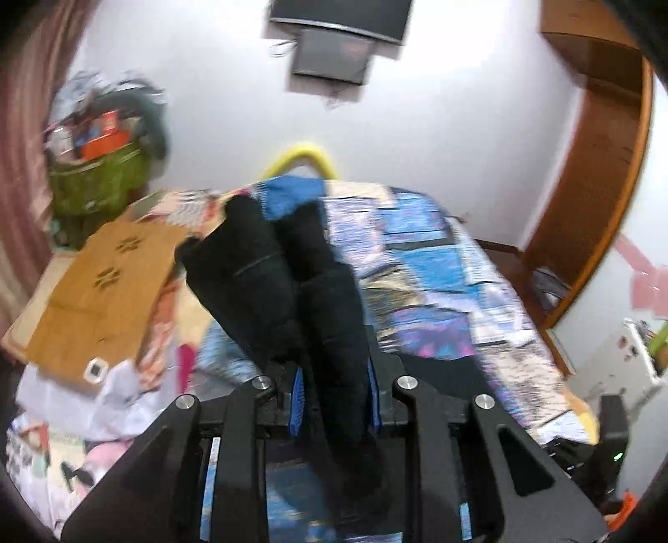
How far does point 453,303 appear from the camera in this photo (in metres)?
0.47

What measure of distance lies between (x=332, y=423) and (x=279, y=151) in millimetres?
1510

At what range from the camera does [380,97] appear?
121.8 centimetres

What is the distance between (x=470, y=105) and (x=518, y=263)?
150.7 centimetres

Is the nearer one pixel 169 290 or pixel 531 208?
pixel 169 290

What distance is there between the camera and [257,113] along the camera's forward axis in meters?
1.19

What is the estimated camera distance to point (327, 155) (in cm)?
141.7

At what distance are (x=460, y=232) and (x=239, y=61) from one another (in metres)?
1.37

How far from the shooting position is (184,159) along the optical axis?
1261 millimetres

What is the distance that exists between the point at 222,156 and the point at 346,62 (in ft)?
2.89

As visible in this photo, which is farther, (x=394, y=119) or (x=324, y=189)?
(x=394, y=119)

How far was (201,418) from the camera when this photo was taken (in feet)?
0.20

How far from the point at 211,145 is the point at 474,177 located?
1793 mm

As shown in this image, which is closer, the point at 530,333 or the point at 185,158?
the point at 530,333

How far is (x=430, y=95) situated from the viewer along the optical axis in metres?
1.22

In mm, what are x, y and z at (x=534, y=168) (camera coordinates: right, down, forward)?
(1716, -867, 1585)

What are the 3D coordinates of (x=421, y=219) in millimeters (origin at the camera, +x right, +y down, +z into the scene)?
(264, -153, 742)

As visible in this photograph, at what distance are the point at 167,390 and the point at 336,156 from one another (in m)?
1.44

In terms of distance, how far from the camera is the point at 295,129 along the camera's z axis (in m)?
1.29

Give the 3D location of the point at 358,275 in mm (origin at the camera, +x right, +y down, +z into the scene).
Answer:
(53, 14, 595)

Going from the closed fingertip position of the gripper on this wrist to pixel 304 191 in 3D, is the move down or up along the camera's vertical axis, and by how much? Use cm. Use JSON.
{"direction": "up", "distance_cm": 26.8}

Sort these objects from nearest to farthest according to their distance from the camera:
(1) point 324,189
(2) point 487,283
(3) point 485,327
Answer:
(3) point 485,327 < (2) point 487,283 < (1) point 324,189

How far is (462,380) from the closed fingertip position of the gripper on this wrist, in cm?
28.1

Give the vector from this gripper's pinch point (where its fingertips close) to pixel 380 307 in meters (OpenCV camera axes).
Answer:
(0.083, 0.034, 0.332)

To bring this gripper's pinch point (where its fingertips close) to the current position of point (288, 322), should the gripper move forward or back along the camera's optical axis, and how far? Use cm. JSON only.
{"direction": "back", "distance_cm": 4.4}

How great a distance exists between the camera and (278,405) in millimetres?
71

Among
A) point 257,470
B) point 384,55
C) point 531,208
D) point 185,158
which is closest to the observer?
point 257,470
